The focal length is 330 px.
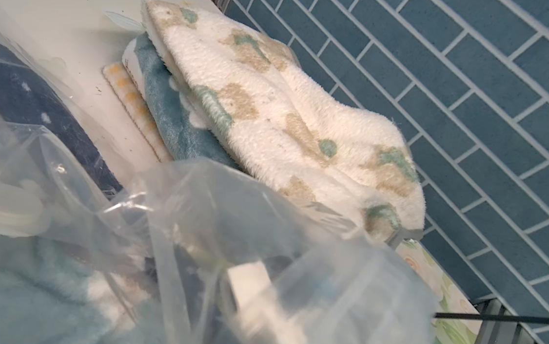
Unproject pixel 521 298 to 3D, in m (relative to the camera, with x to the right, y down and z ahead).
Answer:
(0.358, 0.180, 0.574)

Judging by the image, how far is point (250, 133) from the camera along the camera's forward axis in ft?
0.992

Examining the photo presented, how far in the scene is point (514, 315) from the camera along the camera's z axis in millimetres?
586

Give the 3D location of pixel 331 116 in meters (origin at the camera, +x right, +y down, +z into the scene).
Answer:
(0.060, -0.058, 0.398)

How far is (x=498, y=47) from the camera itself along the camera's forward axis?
50.9cm

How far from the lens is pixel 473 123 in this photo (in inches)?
21.45

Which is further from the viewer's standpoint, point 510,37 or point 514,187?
point 514,187

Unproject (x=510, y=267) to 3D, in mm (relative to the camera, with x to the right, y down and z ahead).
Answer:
(340, 136, 571)

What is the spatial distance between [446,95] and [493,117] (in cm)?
6.3

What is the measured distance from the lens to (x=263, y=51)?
390 millimetres

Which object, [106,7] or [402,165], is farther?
[106,7]

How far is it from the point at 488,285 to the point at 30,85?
67.8 cm

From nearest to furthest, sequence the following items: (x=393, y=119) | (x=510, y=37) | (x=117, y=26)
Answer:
(x=117, y=26), (x=510, y=37), (x=393, y=119)

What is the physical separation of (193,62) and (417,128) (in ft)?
1.328

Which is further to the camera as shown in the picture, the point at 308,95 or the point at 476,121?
the point at 476,121

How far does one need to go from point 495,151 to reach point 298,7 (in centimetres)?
37.9

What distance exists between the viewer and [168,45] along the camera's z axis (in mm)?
318

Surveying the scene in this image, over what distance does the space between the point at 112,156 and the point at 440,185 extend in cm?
50.6

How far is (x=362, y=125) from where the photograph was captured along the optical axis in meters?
0.409

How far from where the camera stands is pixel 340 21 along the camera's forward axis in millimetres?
609

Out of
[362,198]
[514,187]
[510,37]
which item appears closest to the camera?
[362,198]

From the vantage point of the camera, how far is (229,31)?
0.366 meters

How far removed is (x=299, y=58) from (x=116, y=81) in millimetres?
389
